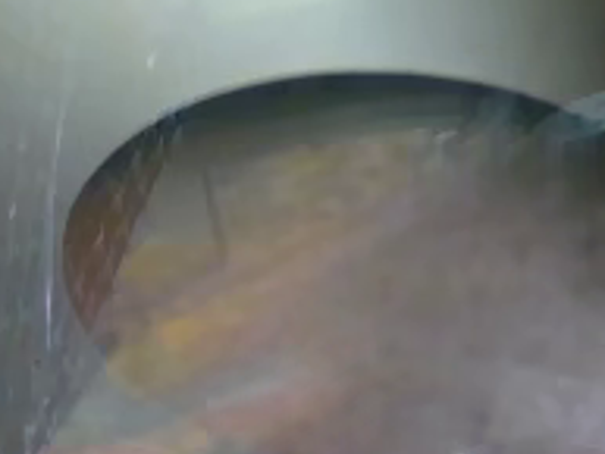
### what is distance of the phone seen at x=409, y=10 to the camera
About 0.068 m

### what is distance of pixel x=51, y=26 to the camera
About 0.073 m

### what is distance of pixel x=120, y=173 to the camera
About 0.077 m

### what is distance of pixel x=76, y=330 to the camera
About 0.083 m

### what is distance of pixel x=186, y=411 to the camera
About 0.088 m

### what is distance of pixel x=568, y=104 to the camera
About 0.068 m

